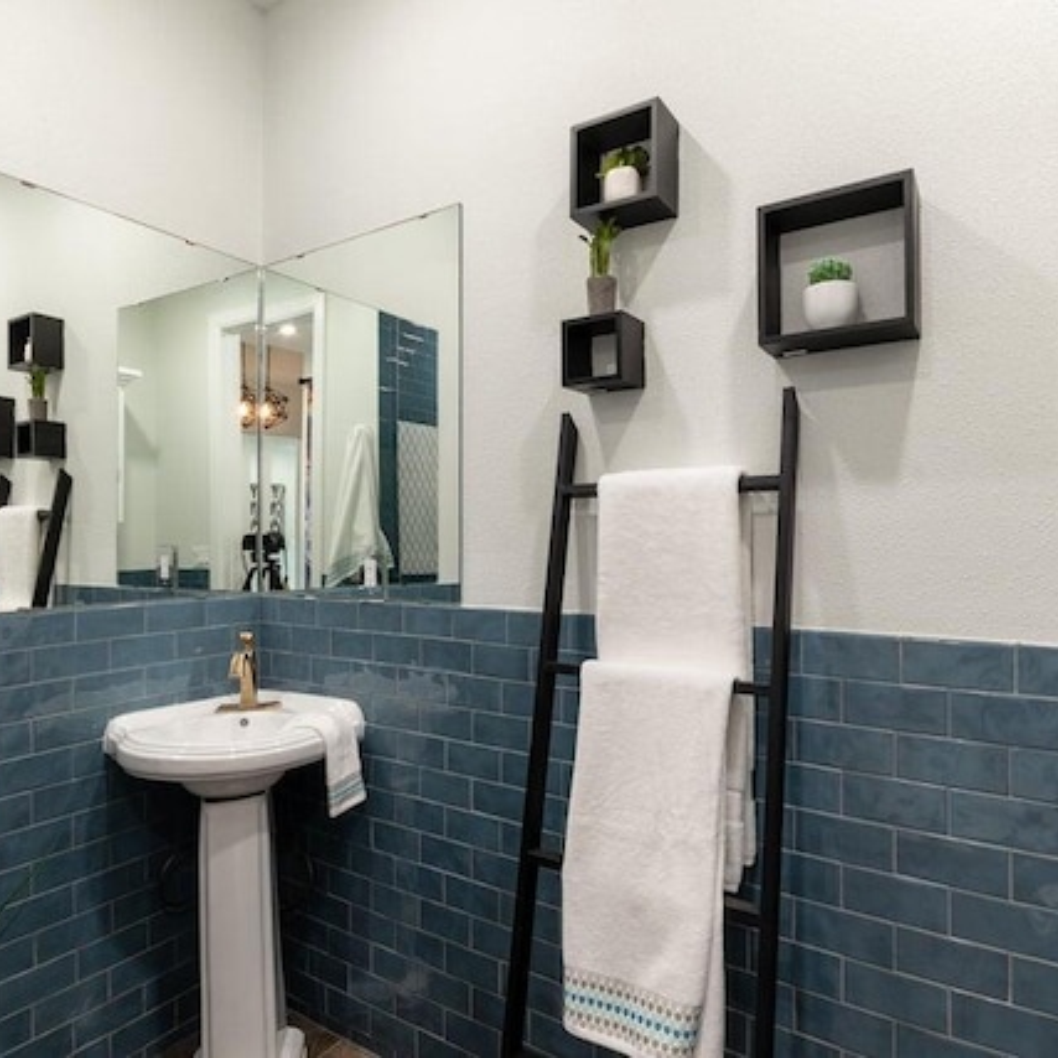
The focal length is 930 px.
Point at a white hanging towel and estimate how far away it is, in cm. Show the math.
Pixel: (685, 605)
Opposite edges: (650, 472), (749, 863)
Apparent size = sqrt((749 - 650)^2 + (863 - 472)^2) = 403 px
True size ≈ 76.0 cm
Distance from the camera = focal length * true size / apparent size = 930 * 76.0 / 403 = 175.4 cm
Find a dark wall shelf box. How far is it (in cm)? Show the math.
Pixel: (856, 241)
Opposite edges: (761, 338), (918, 192)
Apparent size = sqrt((918 - 761)^2 + (338 - 192)^2) = 214 px
True size ≈ 38.8 cm
Distance from the camera = focal length * true size / apparent size = 930 * 38.8 / 214 = 168.6 cm
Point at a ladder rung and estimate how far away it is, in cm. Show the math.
Pixel: (729, 903)
Opposite edges: (526, 853), (759, 915)
Apparent size = sqrt((759 - 526)^2 + (915 - 853)^2) = 241 px
True size ≈ 42.3 cm
Distance from the camera = focal length * true size / apparent size = 930 * 42.3 / 241 = 163.2 cm
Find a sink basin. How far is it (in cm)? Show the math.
Pixel: (224, 742)
Opposite edges: (107, 751), (362, 727)
Apparent size = sqrt((362 - 107)^2 + (751 - 727)^2) = 256 px
True size ≈ 57.0 cm
Distance from the camera = focal length * true size / apparent size = 930 * 57.0 / 256 = 207.1 cm
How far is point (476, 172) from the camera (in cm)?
215.3
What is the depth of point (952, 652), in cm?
159.9
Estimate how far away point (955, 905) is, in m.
1.595
